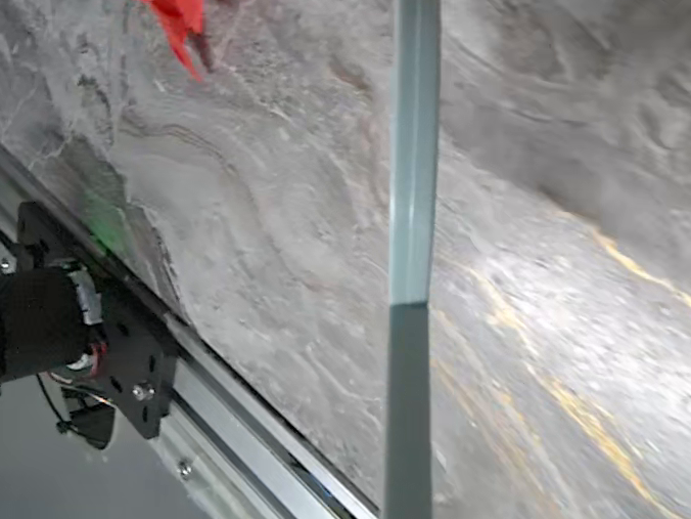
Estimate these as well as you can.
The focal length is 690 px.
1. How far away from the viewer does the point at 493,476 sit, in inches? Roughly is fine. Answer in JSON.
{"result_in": 11}
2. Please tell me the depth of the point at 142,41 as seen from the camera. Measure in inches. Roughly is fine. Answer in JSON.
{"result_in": 16}
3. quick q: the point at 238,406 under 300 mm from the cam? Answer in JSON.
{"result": false}
